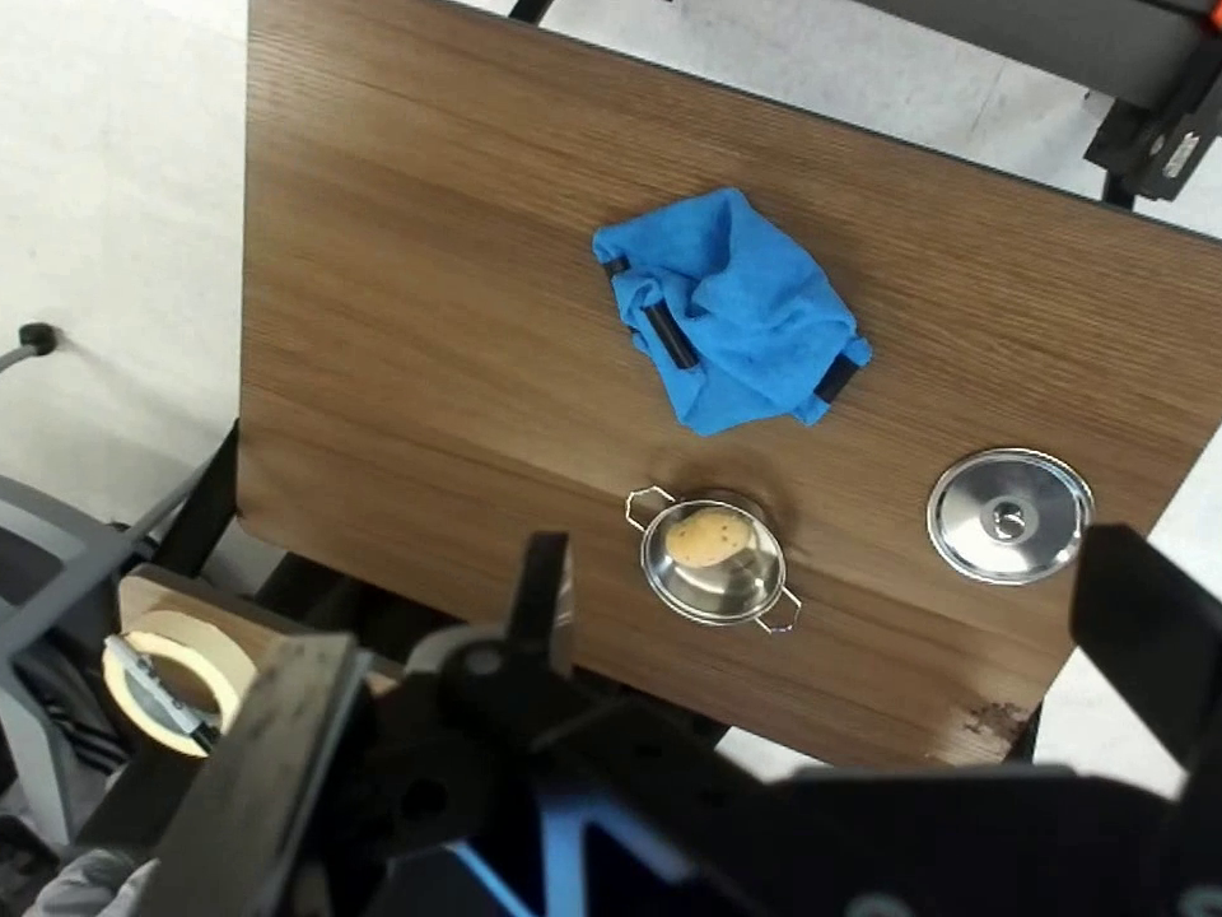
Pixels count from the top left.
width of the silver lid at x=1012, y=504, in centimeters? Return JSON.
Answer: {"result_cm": 9.8}
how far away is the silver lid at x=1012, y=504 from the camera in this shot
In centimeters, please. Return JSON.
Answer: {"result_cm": 58.6}
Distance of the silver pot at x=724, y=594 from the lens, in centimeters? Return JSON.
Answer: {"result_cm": 66.3}
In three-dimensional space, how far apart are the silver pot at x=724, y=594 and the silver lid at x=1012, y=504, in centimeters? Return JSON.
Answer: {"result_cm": 20.3}
